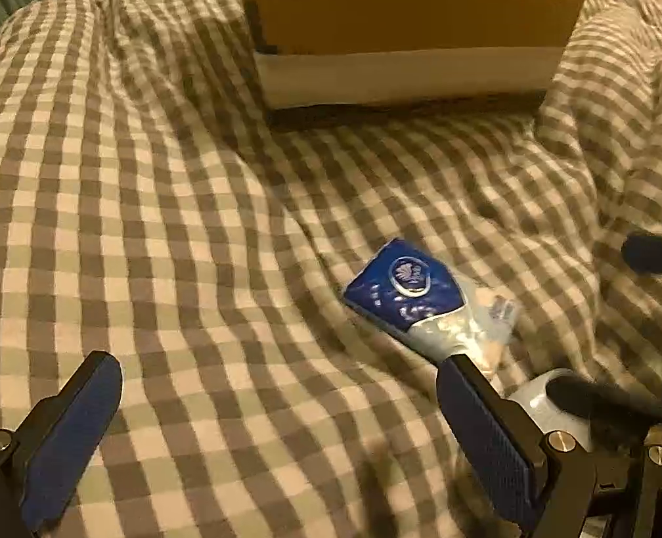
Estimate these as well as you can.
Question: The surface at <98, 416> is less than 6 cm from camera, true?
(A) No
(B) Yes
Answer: A

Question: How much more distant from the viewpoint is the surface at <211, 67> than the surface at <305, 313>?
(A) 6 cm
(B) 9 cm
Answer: B

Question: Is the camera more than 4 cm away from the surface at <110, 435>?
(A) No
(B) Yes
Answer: B

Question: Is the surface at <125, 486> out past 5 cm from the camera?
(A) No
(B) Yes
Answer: B

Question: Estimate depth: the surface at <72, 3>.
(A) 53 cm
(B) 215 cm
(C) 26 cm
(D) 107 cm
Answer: C

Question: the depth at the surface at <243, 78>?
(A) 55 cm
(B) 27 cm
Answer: B

